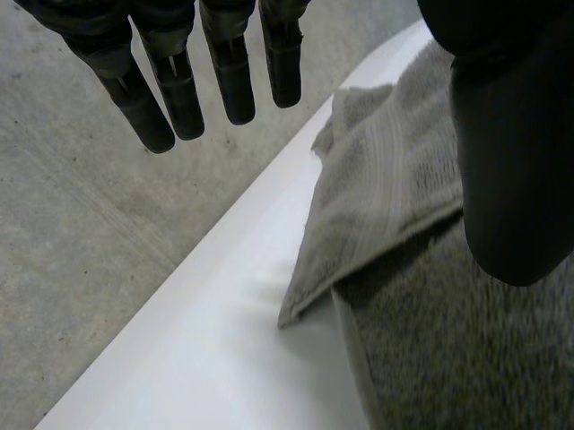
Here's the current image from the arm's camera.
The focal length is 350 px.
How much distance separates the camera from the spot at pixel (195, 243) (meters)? About 0.546 meters from the camera.
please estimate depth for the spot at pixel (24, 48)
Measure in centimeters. It's roughly 44.8 centimeters from the lens.
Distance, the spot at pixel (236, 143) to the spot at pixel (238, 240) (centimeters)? Best guess: 24.7 centimeters.
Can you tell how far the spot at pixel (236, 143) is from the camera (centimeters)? About 60.2 centimeters.
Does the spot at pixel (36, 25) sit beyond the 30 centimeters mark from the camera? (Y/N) Y
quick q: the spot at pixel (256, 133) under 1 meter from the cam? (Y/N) Y
